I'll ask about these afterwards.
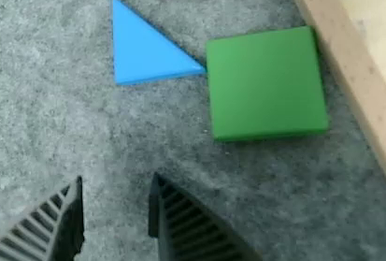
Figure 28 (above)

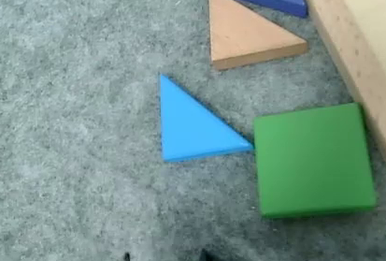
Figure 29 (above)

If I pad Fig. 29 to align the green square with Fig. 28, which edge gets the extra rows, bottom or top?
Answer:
Bottom
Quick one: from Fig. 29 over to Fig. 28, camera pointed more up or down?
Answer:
Down
